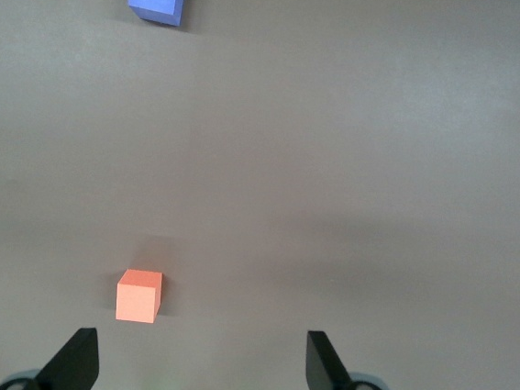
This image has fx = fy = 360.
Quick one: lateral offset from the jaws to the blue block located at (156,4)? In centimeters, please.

Roughly 7.9 cm to the left.

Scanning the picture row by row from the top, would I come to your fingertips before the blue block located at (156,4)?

No.

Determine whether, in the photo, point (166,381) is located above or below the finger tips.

Point (166,381) appears below the finger tips in the photo.

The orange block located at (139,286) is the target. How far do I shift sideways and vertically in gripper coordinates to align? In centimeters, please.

It's 12.6 cm to the left and 10.9 cm down in the gripper's frame.

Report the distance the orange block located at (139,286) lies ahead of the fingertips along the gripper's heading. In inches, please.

Estimated 15.2 in.

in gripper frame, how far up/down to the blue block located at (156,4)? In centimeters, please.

The TCP, moving up or down in the end effector's frame to center on the blue block located at (156,4), needs to go 28.6 cm up.

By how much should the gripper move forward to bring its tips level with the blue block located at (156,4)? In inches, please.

12.8 in in the pointing direction.

